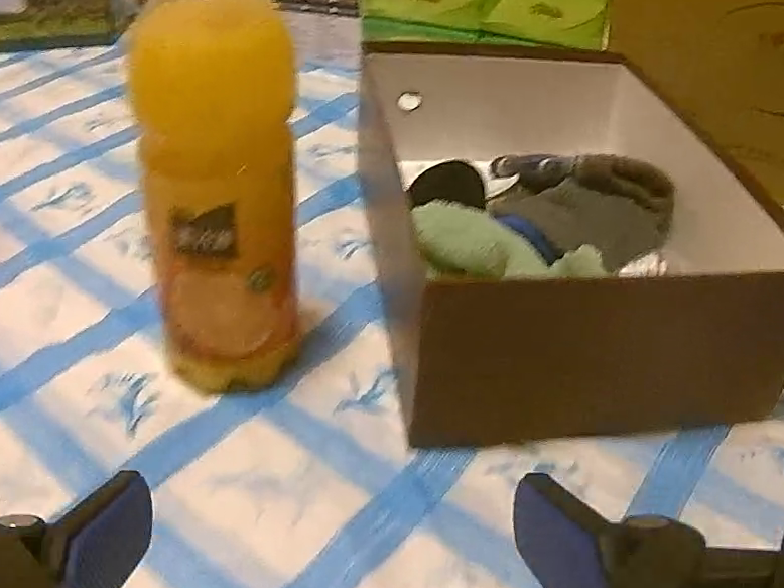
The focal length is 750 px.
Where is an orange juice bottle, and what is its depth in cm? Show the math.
Location: (217, 147)
Edge pixels: (137, 159), (293, 140)
Span in the image = sqrt((293 - 137)^2 + (159 - 140)^2) = 157 px
True span: about 8.1 cm
Depth = focal length * true span / span in the image = 750 * 8.1 / 157 = 38.7 cm
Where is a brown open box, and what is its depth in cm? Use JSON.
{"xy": [594, 358], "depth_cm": 37.4}
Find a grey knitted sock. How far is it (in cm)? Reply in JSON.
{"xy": [606, 197], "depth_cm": 50.7}
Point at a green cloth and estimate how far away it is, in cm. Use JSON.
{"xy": [461, 238], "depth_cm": 47.4}
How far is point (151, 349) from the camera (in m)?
0.476
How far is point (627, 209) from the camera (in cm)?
50.0
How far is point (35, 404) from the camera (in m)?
0.432
